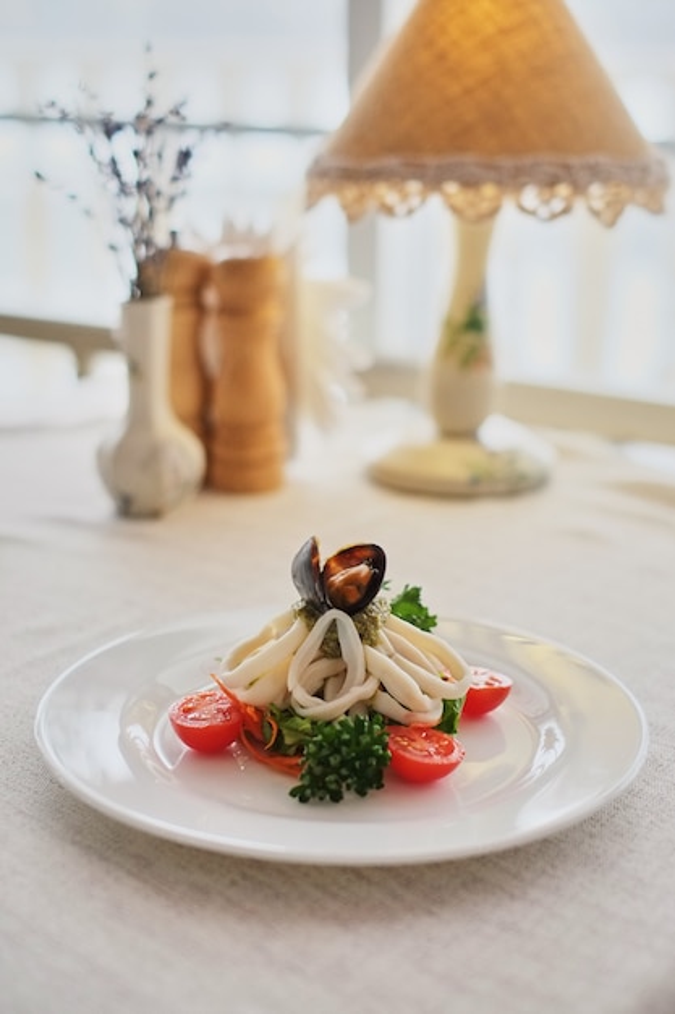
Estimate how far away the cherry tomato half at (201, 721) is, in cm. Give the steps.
Edge pixels: (169, 720), (242, 720)
Physical size ~ 4.1 cm
Size in the image = 242 - 169 = 73 px
Focal length ~ 1200 px
Distance from the camera = focal length * physical size / size in the image = 1200 * 4.1 / 73 = 67.4 cm
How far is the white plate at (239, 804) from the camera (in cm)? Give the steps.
Edge pixels: (34, 735), (646, 747)
Physical size ~ 33.1 cm
Size in the image = sqrt((646 - 34)**2 + (747 - 735)**2) = 612 px
Distance from the camera = focal length * physical size / size in the image = 1200 * 33.1 / 612 = 64.9 cm
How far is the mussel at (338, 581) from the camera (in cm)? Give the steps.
Edge pixels: (291, 576), (384, 576)
Physical size ~ 5.2 cm
Size in the image = 384 - 291 = 93 px
Distance from the camera = focal length * physical size / size in the image = 1200 * 5.2 / 93 = 67.1 cm
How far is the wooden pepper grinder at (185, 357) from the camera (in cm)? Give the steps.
Edge pixels: (190, 250), (188, 428)
Physical size ~ 18.8 cm
Size in the image = sqrt((190 - 188)**2 + (428 - 250)**2) = 178 px
Distance from the camera = focal length * physical size / size in the image = 1200 * 18.8 / 178 = 126.7 cm
